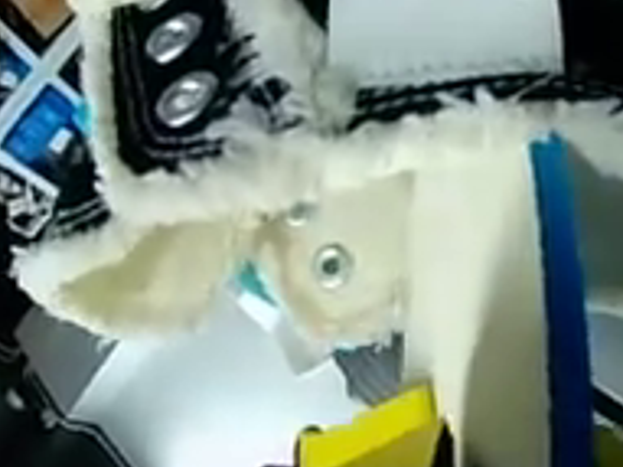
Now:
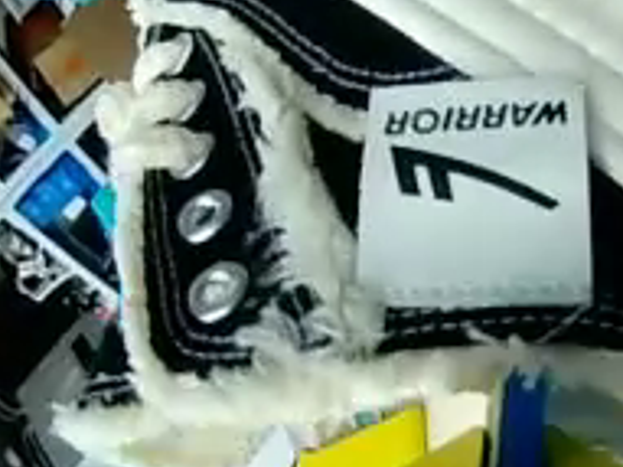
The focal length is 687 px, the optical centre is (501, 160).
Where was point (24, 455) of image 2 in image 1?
[25, 395]
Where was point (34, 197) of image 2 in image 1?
[19, 134]
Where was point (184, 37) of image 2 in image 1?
out of view
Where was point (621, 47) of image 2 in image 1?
out of view
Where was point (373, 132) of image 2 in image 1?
out of view
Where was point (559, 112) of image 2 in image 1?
out of view
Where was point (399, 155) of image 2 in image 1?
out of view
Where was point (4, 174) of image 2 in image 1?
out of view
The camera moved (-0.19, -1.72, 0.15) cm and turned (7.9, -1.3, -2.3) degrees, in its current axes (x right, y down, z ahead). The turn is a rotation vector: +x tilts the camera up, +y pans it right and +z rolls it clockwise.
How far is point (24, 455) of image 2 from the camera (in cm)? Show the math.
Same point in image 1: (25, 395)
Lens distortion: too large to triangulate
Depth ≈ 306.4 cm
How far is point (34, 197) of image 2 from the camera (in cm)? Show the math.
Same point in image 1: (19, 134)
Lens distortion: too large to triangulate
Depth ≈ 254.2 cm
